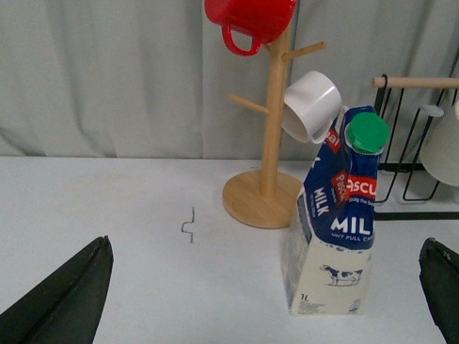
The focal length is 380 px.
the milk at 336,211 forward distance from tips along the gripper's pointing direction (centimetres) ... 16.3
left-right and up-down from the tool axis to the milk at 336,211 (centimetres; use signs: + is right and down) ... +8.0, +11.6
